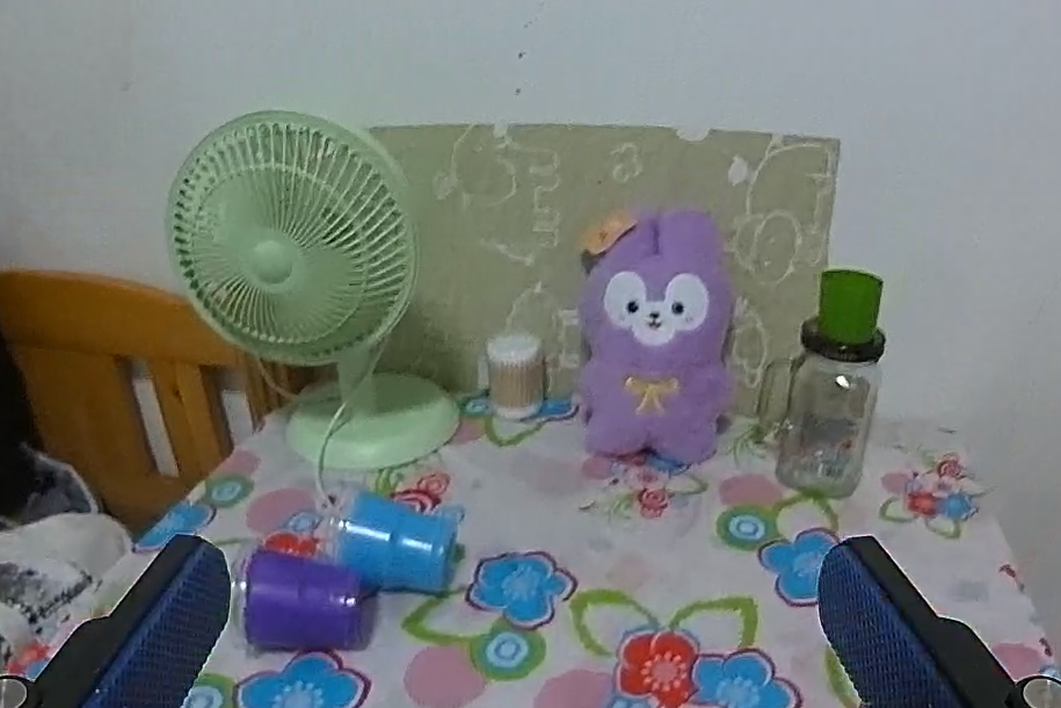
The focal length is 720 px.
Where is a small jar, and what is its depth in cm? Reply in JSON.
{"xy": [517, 376], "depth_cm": 70.9}
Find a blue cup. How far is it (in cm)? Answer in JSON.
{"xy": [401, 539], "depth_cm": 46.5}
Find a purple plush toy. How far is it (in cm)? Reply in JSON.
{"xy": [656, 347], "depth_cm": 60.8}
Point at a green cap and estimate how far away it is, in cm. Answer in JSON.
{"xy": [851, 305], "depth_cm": 51.4}
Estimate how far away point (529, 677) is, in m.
0.41
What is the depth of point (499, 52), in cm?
64.0
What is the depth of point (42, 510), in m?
0.90
